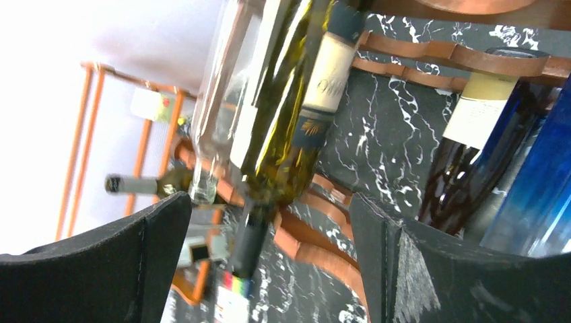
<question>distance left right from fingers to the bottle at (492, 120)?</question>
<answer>Right: 22 cm.</answer>
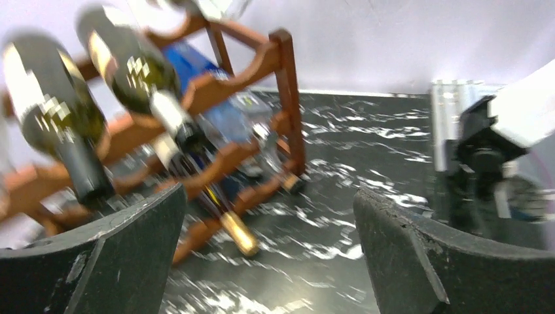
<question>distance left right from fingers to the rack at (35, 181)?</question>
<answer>Left: 21 cm.</answer>
